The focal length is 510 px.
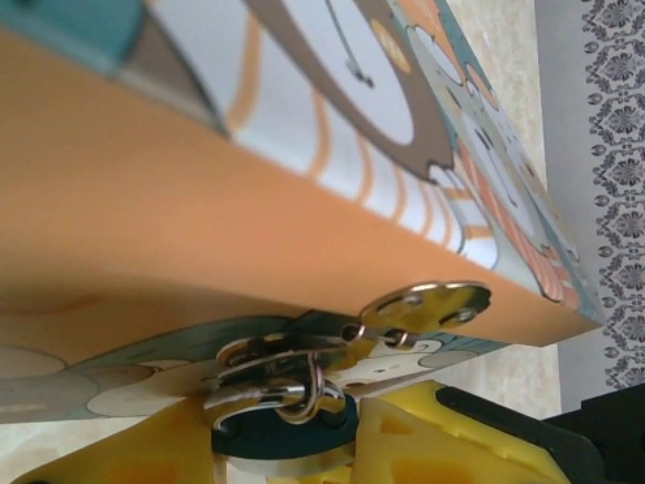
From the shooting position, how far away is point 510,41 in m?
0.499

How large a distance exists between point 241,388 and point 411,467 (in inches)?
1.06

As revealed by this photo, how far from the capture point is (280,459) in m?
0.080

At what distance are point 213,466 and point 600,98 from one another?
0.673m

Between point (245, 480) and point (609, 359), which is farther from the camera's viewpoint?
point (609, 359)

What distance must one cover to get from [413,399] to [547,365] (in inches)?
19.47

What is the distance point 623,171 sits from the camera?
0.611 meters

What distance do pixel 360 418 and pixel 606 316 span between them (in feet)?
2.086

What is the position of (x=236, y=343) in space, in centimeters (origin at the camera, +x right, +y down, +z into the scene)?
(-1.2, 1.4, 7.0)

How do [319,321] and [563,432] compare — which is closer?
[319,321]

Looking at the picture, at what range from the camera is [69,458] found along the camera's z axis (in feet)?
0.222

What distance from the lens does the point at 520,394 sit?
47.2cm

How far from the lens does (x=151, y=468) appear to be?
0.070 m

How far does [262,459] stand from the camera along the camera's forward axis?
0.080m

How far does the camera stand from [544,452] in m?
0.118

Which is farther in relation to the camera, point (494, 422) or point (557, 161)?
point (557, 161)

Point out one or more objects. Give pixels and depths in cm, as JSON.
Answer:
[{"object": "padlock", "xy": [279, 433], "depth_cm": 8.2}]

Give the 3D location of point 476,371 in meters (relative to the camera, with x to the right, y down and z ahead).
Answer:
(0.111, 0.094, 0.381)
